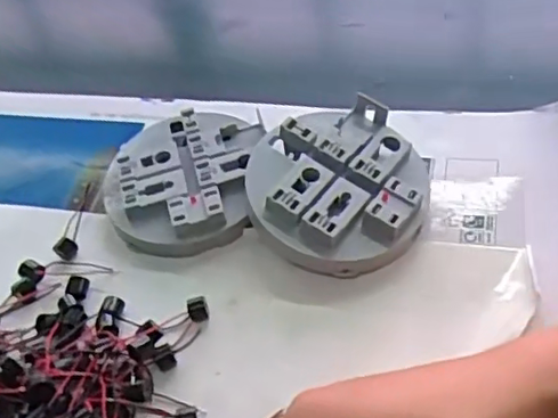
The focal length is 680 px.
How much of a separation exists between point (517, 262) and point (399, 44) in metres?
0.846

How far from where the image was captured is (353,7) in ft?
3.565

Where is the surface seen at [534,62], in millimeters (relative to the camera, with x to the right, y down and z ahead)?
(446, -257, 1151)

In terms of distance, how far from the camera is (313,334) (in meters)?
0.356

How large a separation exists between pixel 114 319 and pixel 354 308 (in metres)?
0.125

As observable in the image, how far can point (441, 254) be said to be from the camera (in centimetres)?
36.9

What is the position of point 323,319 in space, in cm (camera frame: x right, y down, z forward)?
(2.4, 5.8, 36.0)

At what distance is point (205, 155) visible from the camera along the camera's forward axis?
417 millimetres

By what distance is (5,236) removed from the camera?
42.4 centimetres

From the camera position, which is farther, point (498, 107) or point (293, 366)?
point (498, 107)

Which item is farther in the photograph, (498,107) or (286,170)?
(498,107)

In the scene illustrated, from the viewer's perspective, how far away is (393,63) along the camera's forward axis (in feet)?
3.934

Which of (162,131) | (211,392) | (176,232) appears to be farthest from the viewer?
(162,131)

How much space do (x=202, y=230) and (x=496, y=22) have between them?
0.818m

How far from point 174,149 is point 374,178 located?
0.130m

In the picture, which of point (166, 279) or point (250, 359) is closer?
point (250, 359)

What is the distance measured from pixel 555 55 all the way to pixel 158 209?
941mm

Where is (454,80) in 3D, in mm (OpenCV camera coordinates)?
(324, -238, 1228)

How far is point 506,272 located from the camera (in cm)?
35.3

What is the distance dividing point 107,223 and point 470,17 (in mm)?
804

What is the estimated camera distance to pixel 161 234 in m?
0.394

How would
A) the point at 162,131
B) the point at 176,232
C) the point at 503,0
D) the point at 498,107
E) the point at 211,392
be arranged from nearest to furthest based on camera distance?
the point at 211,392 < the point at 176,232 < the point at 162,131 < the point at 503,0 < the point at 498,107

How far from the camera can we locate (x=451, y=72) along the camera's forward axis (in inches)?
47.32
